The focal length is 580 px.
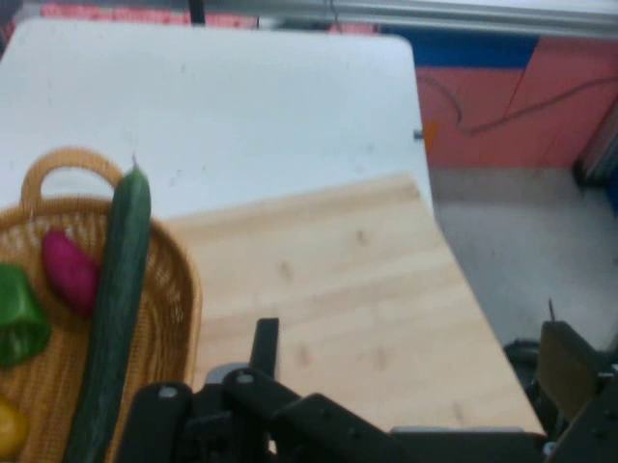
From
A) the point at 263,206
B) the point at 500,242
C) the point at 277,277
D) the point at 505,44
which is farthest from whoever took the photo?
the point at 500,242

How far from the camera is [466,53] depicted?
4.566 ft

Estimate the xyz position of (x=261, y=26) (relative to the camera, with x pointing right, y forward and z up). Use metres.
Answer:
(-0.079, 0.972, 0.339)

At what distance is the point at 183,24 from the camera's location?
38.90 inches

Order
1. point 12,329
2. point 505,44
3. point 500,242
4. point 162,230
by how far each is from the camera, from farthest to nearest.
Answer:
point 500,242 → point 505,44 → point 162,230 → point 12,329

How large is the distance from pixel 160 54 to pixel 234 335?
472mm

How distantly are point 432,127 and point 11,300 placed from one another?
1.31 metres

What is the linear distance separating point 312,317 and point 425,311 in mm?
119

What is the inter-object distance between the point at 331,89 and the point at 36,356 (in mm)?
513

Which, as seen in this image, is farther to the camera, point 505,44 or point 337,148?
point 505,44

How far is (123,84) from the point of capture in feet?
2.66

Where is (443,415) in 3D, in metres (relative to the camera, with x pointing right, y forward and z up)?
(0.125, 0.547, -0.172)

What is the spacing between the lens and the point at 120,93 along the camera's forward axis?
80.0 cm

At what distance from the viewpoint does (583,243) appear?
1.72 m

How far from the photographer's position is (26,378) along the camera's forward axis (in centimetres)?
54.2

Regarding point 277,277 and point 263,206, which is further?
point 263,206

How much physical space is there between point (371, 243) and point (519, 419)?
232 millimetres

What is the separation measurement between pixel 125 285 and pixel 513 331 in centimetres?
125.1

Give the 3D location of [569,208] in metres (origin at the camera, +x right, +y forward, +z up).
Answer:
(0.790, 1.790, 0.068)

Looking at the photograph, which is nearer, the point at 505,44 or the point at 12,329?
the point at 12,329

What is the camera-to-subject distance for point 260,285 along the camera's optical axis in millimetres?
618

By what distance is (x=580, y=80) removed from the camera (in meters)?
1.53

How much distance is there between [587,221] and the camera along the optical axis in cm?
176.7
